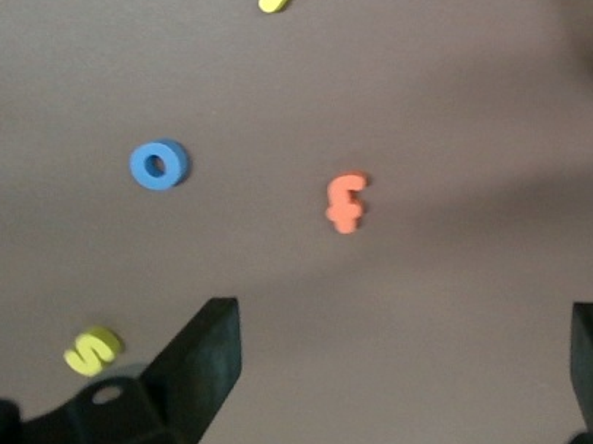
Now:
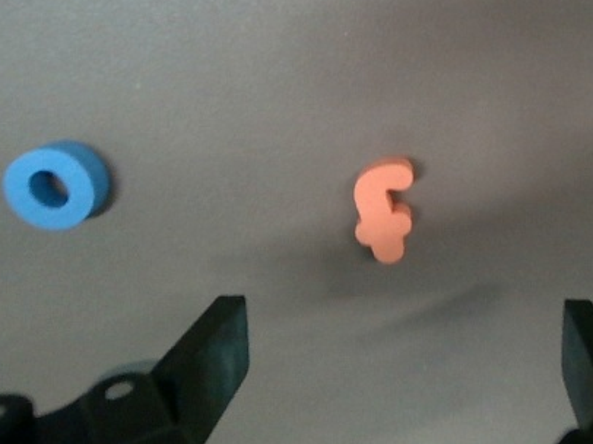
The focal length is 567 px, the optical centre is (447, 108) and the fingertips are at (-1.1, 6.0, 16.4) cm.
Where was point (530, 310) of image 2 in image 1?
[429, 277]
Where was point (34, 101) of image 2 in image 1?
[154, 114]
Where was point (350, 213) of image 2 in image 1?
[324, 200]
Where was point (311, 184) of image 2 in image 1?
[304, 181]
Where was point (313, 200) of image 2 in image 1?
[304, 190]
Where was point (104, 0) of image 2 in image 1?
[202, 63]
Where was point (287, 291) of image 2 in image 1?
[280, 242]
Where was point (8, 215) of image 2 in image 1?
[129, 177]
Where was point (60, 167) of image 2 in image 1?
[163, 154]
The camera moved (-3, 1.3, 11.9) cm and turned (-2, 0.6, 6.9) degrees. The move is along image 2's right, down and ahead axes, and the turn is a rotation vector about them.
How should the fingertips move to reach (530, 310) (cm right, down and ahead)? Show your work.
Match in image 1: (429, 277)
Lens distortion: small
Without the rotation = (429, 277) rotated by (2, -0.6, -6.9) degrees = (442, 257)
Shift in x = 442 − 530 = -88 px
Pixels from centre = 442 − 447 = -5 px
Depth = (focal length × move right − pixels from centre × move ahead) ÷ shift = (567 × (-3) − (-5) × 11.9) ÷ (-88) = (-1701 − (-59.5)) ÷ (-88) = -1641.5 ÷ (-88) = 18.7 cm
Right of the camera = (x − centre x) × depth ÷ focal length = (530 − 447) × 18.7 ÷ 567 = 2.7 cm
Down from the camera = (y − centre y) × depth ÷ focal length = (310 − 108) × 18.7 ÷ 567 = 6.7 cm
Offset = (right, down, depth) − fingertips = (2.7, 6.7, 18.7) − (-1.1, 6.0, 16.4) = (3.8, 0.7, 2.3) cm
Between the fingers? no
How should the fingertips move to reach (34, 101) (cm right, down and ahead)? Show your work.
Match in image 1: (154, 114)
Lens distortion: small
Without the rotation = (154, 114) rotated by (2, -0.6, -6.9) degrees = (148, 130)
Shift in x = 148 − 34 = 114 px
Pixels from centre = 148 − 447 = -299 px
Depth = (focal length × move right − pixels from centre × move ahead) ÷ shift = (567 × (-3) − (-299) × 11.9) ÷ 114 = (-1701 − (-3558.1)) ÷ 114 = 1857.1 ÷ 114 = 16.3 cm
Right of the camera = (x − centre x) × depth ÷ focal length = (34 − 447) × 16.3 ÷ 567 = -11.9 cm
Down from the camera = (y − centre y) × depth ÷ focal length = (101 − 108) × 16.3 ÷ 567 = -0.2 cm
Offset = (right, down, depth) − fingertips = (-11.9, -0.2, 16.3) − (-1.1, 6.0, 16.4) = (-10.8, -6.2, -0.1) cm
Between the fingers? no
